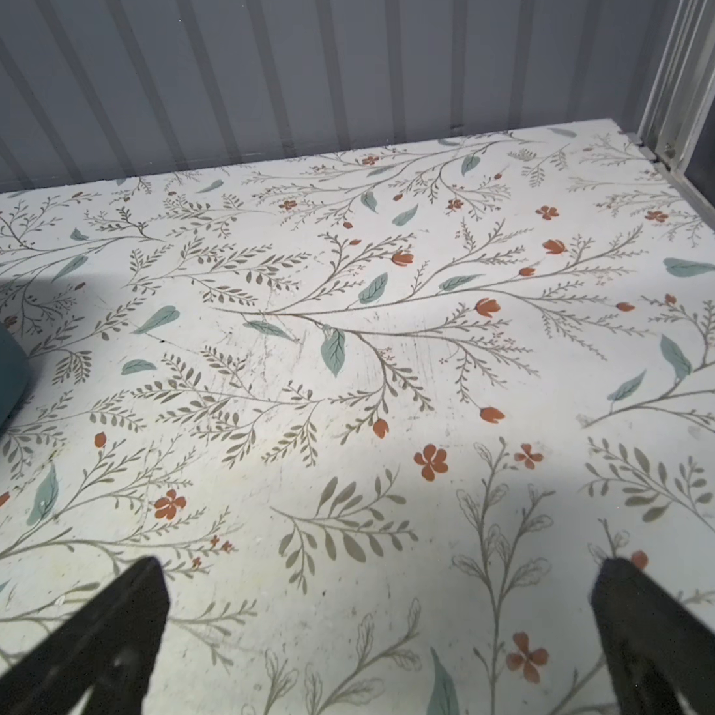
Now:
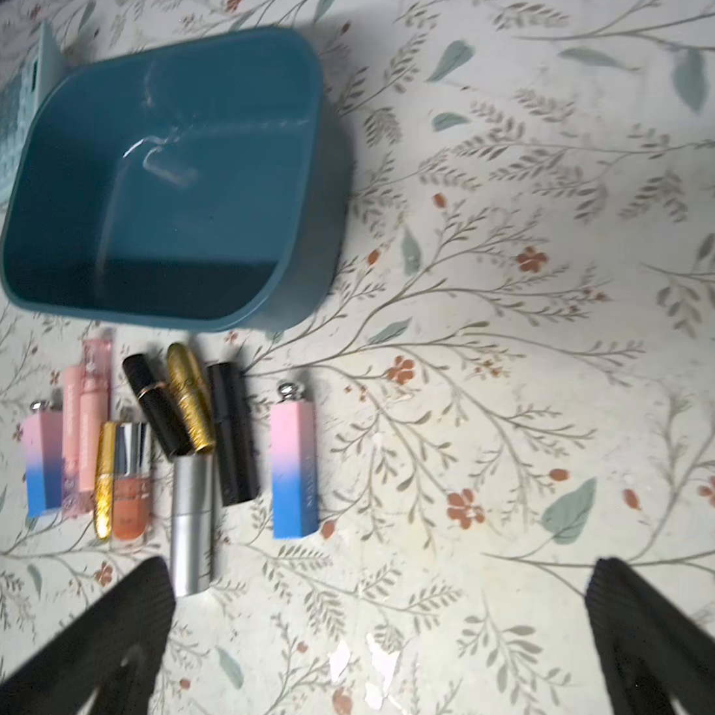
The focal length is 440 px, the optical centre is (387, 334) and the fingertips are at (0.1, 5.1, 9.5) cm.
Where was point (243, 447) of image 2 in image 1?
out of view
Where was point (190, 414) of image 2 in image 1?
out of view
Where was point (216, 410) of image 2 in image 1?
out of view
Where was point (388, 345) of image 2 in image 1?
out of view
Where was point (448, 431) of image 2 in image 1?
out of view
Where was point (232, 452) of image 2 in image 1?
out of view
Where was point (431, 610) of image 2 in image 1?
out of view
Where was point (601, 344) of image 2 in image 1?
[213, 607]
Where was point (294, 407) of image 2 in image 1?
out of view
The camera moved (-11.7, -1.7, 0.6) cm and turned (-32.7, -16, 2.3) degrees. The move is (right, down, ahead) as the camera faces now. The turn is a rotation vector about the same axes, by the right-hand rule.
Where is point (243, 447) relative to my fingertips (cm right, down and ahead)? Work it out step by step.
Same point in image 1: out of view, so can't triangulate
Depth ≈ 27.0 cm
Right of the camera ≈ -8.8 cm
Down from the camera ≈ 6.5 cm
From the fingertips = (right, down, depth) − fingertips = (-8.8, 6.5, 27.0) − (0.1, 5.1, 9.5) = (-8.9, 1.4, 17.5) cm
Between the fingers? no
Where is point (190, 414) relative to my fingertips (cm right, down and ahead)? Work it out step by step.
Same point in image 1: out of view, so can't triangulate
Depth ≈ 28.1 cm
Right of the camera ≈ -12.6 cm
Down from the camera ≈ 4.8 cm
From the fingertips = (right, down, depth) − fingertips = (-12.6, 4.8, 28.1) − (0.1, 5.1, 9.5) = (-12.7, -0.3, 18.6) cm
Between the fingers? no
